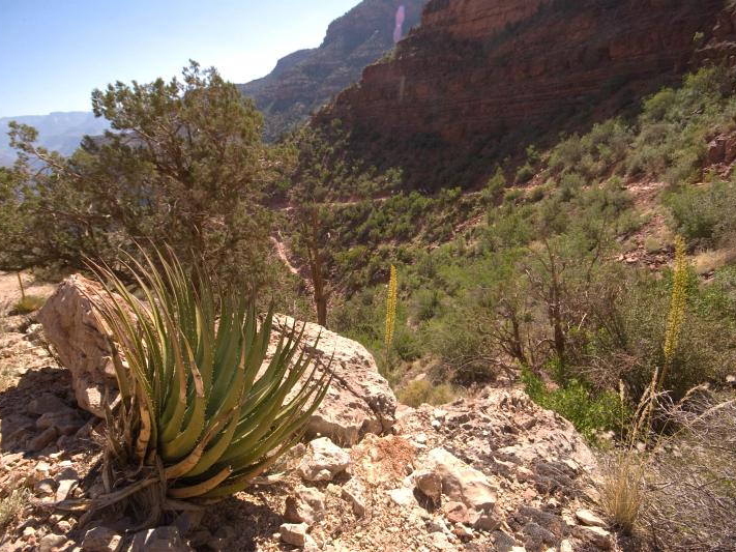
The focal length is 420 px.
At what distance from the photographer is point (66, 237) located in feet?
18.9

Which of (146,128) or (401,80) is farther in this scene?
(401,80)

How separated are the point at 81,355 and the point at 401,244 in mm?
23366

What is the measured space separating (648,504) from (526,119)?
3386 cm

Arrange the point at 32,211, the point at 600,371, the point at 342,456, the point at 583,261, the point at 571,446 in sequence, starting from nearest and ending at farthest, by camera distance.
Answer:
1. the point at 342,456
2. the point at 571,446
3. the point at 600,371
4. the point at 32,211
5. the point at 583,261

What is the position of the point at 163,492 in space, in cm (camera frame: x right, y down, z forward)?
(-82, 87, 166)

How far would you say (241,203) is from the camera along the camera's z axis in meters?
6.31

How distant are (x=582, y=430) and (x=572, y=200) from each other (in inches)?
565

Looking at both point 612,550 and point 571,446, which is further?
point 571,446

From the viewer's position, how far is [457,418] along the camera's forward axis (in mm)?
3038

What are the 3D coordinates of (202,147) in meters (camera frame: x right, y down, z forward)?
(-2.45, -1.90, 6.14)

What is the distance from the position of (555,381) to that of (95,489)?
464 cm

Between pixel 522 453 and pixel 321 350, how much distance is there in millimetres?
1662

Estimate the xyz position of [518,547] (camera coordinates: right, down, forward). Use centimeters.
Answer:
(67, 121, 192)

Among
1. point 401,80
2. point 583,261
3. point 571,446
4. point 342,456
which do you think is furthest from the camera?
point 401,80

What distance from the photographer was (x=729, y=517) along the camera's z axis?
1.92 m

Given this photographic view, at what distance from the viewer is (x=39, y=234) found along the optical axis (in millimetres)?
5495

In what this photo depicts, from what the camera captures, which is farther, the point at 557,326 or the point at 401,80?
the point at 401,80

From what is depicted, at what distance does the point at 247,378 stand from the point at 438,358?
6.53 m

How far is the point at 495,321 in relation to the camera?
6.45 m

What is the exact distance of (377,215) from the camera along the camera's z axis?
2848 centimetres

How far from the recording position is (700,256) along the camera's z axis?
7.94 m

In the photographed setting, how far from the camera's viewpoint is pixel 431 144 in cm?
3596
